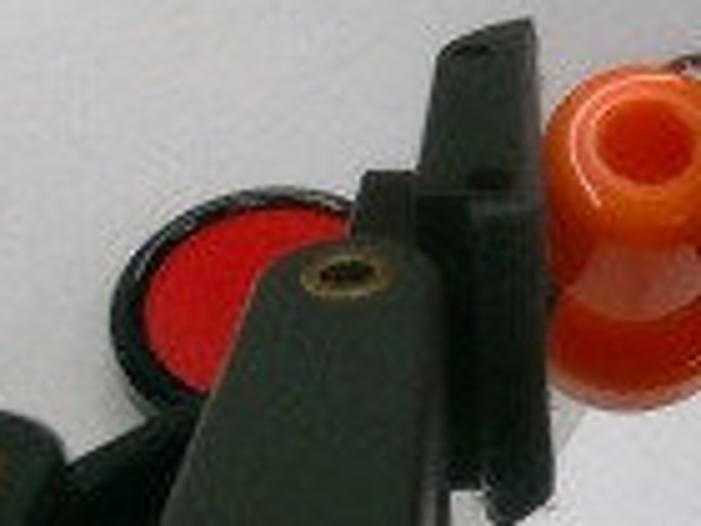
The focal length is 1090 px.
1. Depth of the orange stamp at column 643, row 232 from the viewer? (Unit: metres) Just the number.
0.092
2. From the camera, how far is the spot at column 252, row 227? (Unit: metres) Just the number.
0.258
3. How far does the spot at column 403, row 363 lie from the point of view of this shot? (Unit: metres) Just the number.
0.066
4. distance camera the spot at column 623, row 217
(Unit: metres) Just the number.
0.092
